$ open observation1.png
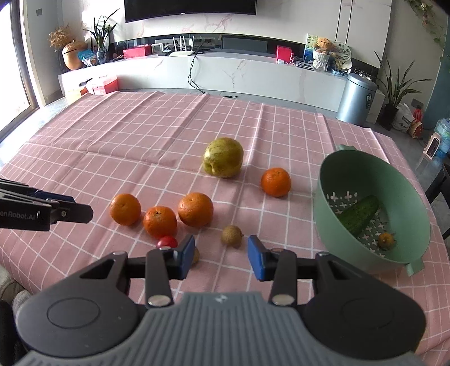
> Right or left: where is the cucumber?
right
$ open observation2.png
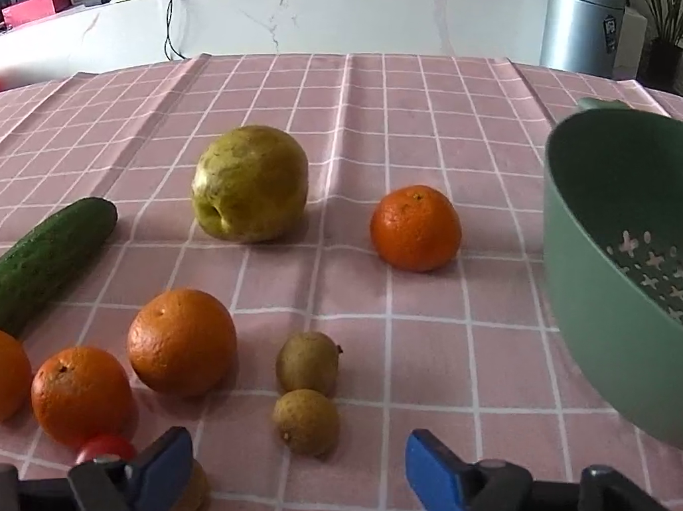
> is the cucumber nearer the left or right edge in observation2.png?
left
